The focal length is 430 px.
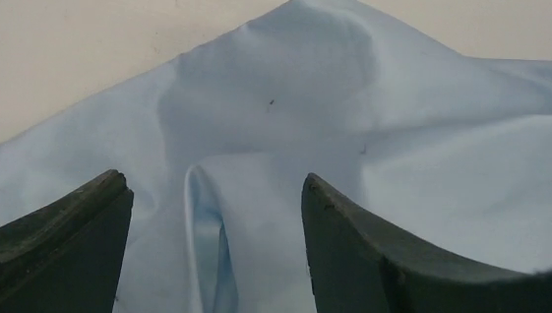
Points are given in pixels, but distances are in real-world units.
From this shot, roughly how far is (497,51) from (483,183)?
0.346 metres

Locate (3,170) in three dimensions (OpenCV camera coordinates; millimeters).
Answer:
(-230, 13, 335)

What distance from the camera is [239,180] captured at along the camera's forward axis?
24.2cm

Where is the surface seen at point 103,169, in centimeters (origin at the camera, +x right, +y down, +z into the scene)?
(-14.6, 1.1, 34.7)

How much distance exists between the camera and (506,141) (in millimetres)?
239

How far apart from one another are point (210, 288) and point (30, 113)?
24.5 cm

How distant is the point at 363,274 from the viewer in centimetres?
8.2

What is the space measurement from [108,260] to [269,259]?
0.116m

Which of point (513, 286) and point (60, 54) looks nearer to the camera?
point (513, 286)

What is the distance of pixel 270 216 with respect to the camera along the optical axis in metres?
0.230

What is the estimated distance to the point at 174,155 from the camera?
34.4 cm

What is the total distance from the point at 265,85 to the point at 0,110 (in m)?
0.237

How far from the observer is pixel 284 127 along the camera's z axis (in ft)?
1.013

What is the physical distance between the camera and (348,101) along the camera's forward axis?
29.1 centimetres

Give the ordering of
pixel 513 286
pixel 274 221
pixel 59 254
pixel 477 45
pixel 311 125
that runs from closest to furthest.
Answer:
1. pixel 513 286
2. pixel 59 254
3. pixel 274 221
4. pixel 311 125
5. pixel 477 45

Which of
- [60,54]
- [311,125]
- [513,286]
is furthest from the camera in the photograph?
[60,54]

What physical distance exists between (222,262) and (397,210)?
3.83 inches

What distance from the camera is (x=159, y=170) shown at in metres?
0.341

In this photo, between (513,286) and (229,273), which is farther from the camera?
(229,273)

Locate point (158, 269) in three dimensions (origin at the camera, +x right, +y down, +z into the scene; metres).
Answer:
(-0.085, 0.081, 0.304)

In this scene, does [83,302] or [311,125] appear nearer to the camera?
[83,302]

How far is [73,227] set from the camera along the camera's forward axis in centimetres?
9.3

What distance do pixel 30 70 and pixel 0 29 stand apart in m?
0.050
